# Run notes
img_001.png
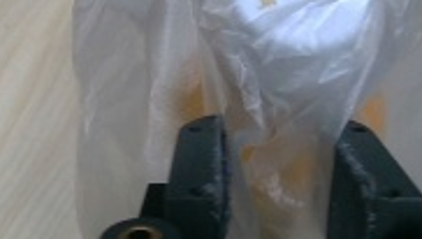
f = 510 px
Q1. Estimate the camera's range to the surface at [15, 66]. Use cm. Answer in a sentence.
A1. In this image, the depth of the surface at [15, 66] is roughly 30.0 centimetres.

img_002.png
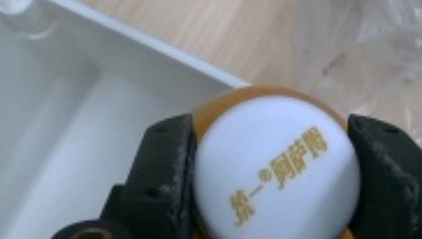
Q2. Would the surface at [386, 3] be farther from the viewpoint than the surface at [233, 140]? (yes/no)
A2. Yes

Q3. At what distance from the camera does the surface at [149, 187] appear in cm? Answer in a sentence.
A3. From the lens, the surface at [149, 187] is about 7.8 centimetres away.

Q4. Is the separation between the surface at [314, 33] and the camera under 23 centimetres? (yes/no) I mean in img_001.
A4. Yes

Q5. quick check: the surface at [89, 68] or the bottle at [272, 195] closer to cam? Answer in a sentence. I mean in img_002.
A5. From the camera's viewpoint, the closer of the surface at [89, 68] and the bottle at [272, 195] is the bottle at [272, 195].

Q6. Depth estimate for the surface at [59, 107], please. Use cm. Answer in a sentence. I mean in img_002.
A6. The estimated depth of the surface at [59, 107] from the camera is 29.7 centimetres.

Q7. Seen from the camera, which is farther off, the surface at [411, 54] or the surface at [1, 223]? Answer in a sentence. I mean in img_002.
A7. From the camera's viewpoint, the farther of the surface at [411, 54] and the surface at [1, 223] is the surface at [1, 223].

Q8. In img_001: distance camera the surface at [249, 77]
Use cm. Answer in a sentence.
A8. From the look of it, the surface at [249, 77] is 9.7 centimetres from the camera.

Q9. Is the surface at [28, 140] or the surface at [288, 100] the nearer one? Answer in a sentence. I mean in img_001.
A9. Comparing the surface at [28, 140] and the surface at [288, 100], the smaller distance from the camera belongs to the surface at [288, 100].

